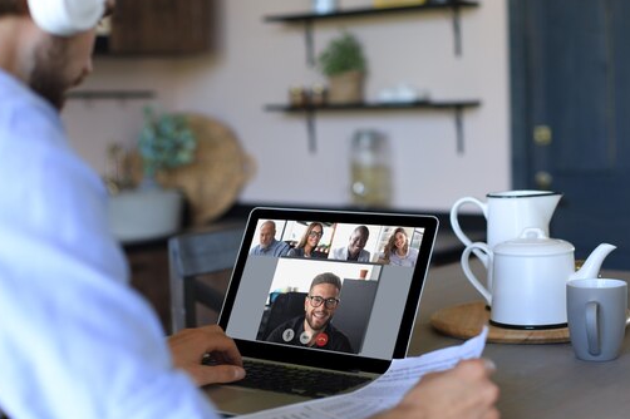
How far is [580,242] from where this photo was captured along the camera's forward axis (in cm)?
367

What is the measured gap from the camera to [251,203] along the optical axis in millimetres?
4490

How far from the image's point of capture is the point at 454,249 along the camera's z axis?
3330 millimetres

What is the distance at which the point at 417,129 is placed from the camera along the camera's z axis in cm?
396

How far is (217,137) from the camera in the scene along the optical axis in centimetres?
455

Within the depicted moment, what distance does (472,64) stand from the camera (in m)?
3.79

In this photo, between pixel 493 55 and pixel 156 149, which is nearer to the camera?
pixel 493 55

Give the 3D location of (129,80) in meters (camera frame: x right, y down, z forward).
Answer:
(-0.82, -0.57, 4.65)

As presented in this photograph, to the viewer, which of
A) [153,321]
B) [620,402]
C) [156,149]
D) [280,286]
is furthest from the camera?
[156,149]

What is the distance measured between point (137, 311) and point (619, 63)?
308 cm

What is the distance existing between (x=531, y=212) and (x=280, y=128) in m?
2.96

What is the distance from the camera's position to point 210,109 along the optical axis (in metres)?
4.66

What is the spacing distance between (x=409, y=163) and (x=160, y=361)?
3282 mm

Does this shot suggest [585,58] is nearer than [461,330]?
No

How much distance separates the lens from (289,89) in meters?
4.28

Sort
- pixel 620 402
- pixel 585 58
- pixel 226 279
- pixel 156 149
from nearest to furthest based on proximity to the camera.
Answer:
pixel 620 402, pixel 226 279, pixel 585 58, pixel 156 149

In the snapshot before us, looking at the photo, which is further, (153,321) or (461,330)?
(461,330)

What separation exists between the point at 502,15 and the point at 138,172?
1.77m

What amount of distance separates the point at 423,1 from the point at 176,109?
148cm

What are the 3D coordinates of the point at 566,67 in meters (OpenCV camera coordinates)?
(0.89, -0.50, 3.65)

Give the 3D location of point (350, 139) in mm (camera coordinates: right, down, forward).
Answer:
(143, -279, 4166)

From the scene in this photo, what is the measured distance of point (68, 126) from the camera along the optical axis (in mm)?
4380

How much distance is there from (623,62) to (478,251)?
7.21 ft
